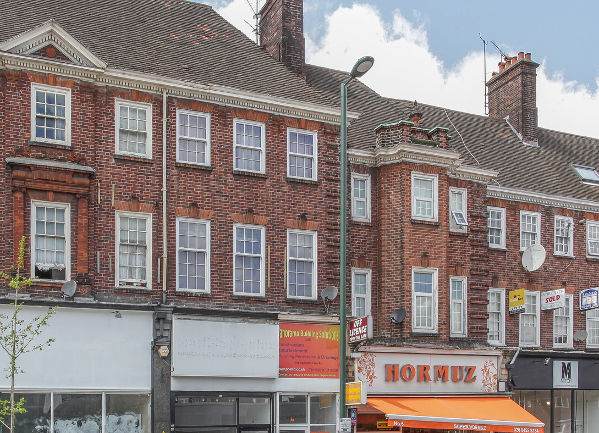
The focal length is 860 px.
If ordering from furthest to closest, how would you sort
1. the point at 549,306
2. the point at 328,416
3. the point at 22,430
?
the point at 549,306
the point at 328,416
the point at 22,430

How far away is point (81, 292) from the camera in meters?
19.9

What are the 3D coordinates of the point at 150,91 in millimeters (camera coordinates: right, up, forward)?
(-3700, 3091, 21599)

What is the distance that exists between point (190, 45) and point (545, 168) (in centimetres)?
1420

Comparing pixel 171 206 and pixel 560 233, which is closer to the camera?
pixel 171 206

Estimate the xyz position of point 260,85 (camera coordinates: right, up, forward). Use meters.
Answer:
(-1.05, 3.53, 23.62)

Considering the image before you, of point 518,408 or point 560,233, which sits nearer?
point 518,408

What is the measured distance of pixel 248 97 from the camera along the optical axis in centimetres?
2267

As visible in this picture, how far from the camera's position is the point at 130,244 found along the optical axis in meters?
20.8

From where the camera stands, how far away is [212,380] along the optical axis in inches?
833

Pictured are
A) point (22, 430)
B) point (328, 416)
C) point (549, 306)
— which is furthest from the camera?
point (549, 306)

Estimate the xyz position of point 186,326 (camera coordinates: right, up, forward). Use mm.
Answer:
(-2758, -2668, 20836)

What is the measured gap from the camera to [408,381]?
24134 mm

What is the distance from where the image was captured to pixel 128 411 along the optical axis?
20.3m

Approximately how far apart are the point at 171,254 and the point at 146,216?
111 centimetres

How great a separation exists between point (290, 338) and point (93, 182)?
6.38 meters

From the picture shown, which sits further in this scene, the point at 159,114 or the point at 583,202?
the point at 583,202

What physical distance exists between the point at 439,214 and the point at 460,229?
109cm

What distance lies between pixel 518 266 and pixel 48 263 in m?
15.5

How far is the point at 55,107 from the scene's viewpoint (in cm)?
2043

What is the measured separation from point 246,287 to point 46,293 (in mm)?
5155

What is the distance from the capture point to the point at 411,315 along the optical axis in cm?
2487

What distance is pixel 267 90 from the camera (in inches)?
924
